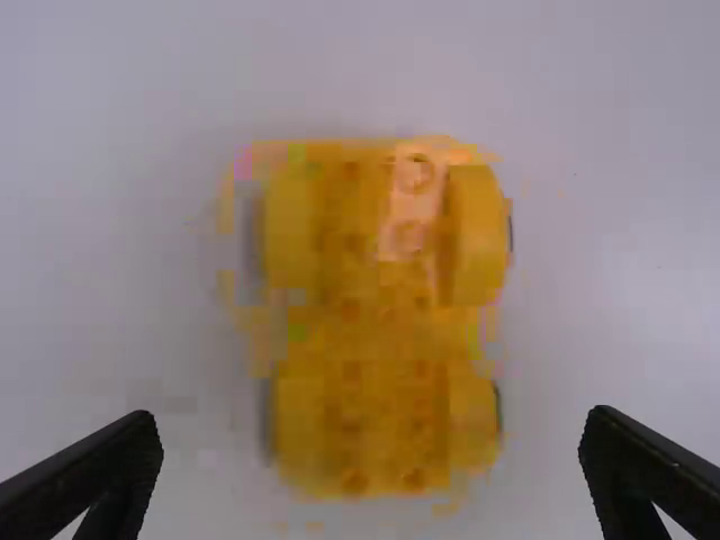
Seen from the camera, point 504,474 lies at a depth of 14.5 cm.
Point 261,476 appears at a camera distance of 13.6 cm.
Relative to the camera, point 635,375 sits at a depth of 14.2 cm.
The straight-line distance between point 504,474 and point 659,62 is 13.3 cm.
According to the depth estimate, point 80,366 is 12.4 cm from the camera.
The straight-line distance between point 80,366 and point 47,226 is 4.0 cm.
